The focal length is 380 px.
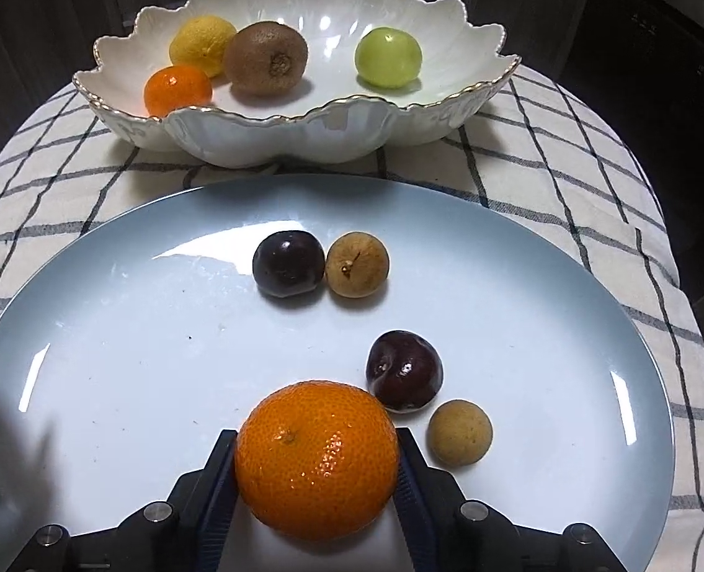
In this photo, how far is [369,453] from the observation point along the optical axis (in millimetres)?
91

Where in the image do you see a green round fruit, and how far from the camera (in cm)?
(387, 59), 23.3 cm

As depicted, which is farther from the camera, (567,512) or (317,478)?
(567,512)

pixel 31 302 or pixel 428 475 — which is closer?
pixel 428 475

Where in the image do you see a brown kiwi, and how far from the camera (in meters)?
[266, 59], 0.211 meters

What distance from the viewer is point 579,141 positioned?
0.270 m

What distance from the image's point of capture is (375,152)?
227 mm

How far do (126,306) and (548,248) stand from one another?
199 mm

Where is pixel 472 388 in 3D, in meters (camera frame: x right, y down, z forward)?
(0.050, 0.040, 0.147)

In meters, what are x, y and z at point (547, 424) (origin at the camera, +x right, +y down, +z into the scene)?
(0.084, 0.055, 0.139)

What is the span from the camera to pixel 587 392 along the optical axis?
146 millimetres

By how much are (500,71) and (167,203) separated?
19.6 centimetres

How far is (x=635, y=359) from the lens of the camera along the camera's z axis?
0.461ft

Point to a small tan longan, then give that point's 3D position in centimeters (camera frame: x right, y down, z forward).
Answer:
(461, 431), at (3.7, 4.7, 11.7)

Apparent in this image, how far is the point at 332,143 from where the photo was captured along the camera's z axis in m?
0.161

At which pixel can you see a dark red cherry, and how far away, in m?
(404,370), 0.124 m

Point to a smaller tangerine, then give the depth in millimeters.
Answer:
(178,92), 202 millimeters

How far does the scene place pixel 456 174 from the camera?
0.224m

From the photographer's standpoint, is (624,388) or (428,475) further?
(624,388)

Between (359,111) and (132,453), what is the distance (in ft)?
0.528

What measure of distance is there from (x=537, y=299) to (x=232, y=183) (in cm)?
15.4

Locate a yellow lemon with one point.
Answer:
[202, 44]

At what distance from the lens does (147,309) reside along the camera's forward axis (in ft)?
0.505
